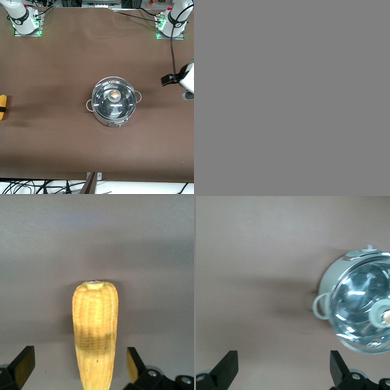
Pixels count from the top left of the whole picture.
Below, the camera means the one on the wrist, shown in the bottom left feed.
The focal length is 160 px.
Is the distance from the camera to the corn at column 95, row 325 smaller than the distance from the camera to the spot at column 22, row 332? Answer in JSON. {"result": true}
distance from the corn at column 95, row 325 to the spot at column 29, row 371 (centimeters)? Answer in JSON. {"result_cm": 7.3}
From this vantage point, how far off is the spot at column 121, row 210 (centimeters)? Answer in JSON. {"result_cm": 16.5}
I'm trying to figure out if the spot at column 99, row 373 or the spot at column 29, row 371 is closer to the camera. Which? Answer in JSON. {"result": "spot at column 29, row 371"}
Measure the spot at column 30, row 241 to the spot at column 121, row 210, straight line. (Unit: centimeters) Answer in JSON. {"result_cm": 10.4}
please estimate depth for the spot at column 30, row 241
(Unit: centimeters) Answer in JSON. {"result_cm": 17.4}
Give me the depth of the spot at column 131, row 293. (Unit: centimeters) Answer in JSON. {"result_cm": 19.6}
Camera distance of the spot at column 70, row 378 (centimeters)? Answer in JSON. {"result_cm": 24.3}
